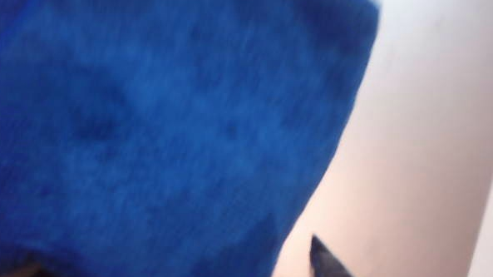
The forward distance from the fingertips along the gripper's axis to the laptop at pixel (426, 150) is 7.7cm.
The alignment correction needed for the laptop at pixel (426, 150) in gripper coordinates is 9.7cm to the right and 2.4cm down.
